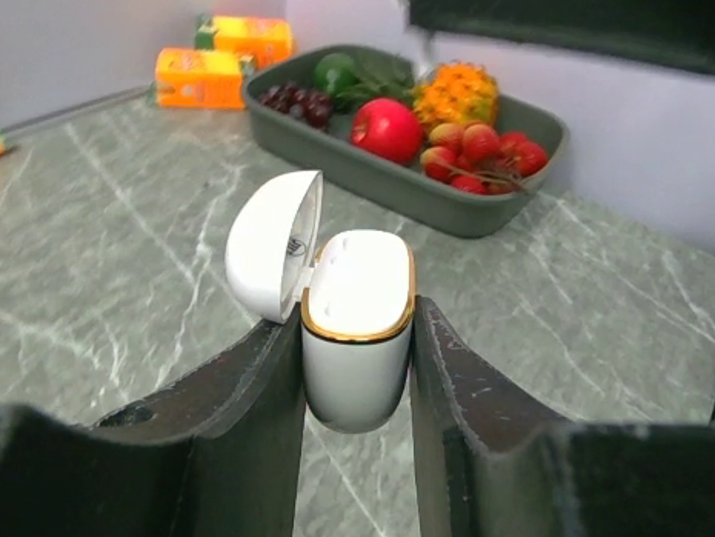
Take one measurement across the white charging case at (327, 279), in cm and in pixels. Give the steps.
Physical size ≈ 5.3 cm
Edge pixels: (265, 183), (401, 392)
Size in pixels = sqrt((401 - 265)^2 + (392 - 183)^2) = 249 px
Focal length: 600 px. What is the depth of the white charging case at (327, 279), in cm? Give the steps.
Distance from the camera = focal length * physical size / size in pixels = 600 * 5.3 / 249 = 12.8 cm
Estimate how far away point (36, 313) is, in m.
0.461
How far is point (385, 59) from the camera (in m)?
0.812
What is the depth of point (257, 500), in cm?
8.8
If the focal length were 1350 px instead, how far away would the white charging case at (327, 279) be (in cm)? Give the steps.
Distance from the camera = focal length * physical size / size in pixels = 1350 * 5.3 / 249 = 28.7 cm
